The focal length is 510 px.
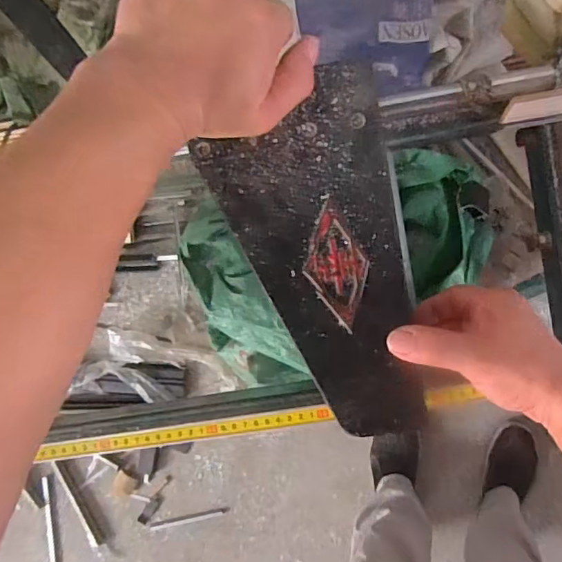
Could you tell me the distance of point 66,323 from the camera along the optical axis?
25.5 cm

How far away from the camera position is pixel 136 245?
1.213m

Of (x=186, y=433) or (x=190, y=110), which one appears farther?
(x=186, y=433)

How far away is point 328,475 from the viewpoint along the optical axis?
1.149 meters

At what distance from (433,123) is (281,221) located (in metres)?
0.161

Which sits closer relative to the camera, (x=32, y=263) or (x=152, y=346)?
(x=32, y=263)

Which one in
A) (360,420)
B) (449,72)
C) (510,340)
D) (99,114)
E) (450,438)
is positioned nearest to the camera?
(99,114)

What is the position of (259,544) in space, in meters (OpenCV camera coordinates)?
(-0.041, 0.619, 1.204)

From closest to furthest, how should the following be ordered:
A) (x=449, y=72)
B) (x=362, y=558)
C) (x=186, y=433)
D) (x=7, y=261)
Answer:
(x=7, y=261) < (x=186, y=433) < (x=362, y=558) < (x=449, y=72)

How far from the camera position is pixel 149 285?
1256 mm

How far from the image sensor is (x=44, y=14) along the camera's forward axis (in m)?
0.764

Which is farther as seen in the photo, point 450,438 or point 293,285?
point 450,438

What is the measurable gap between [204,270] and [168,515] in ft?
2.752

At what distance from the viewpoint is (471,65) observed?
3.177ft

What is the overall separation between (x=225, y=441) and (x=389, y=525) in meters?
0.439

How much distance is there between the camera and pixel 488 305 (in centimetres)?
35.3

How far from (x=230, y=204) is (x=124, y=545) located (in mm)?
1190

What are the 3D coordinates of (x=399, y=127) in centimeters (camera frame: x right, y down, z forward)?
(10.2, -12.9, 42.1)

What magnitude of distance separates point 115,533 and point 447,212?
1122mm

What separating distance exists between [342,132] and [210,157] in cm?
9.9

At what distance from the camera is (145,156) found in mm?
295

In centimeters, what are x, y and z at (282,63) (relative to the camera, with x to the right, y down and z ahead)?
(0.4, -13.0, 31.4)

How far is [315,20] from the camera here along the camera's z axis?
2.937 ft
